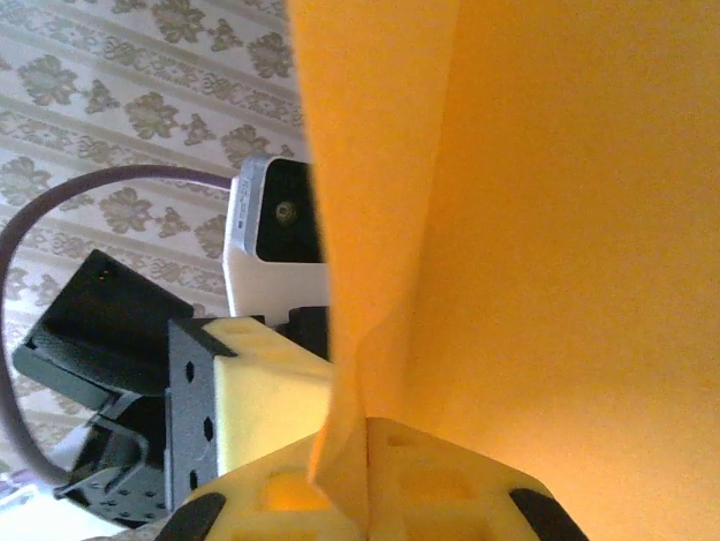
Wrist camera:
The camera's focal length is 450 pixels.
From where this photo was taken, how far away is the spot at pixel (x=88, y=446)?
Along the camera's viewing axis, the spot at pixel (x=88, y=446) is 0.260 meters out.

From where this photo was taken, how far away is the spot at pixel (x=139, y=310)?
Along the camera's viewing axis, the spot at pixel (x=139, y=310) is 0.216 meters out.

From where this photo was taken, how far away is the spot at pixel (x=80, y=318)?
Along the camera's viewing axis, the spot at pixel (x=80, y=318) is 0.200 meters out.

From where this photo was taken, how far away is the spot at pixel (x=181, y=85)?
Along the camera's viewing axis, the spot at pixel (x=181, y=85) is 0.651 meters out.

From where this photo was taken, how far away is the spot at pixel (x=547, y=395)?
Along the camera's viewing axis, the spot at pixel (x=547, y=395) is 0.156 meters out.

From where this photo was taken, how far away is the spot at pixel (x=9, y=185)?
Along the camera's viewing axis, the spot at pixel (x=9, y=185) is 0.615 meters out.

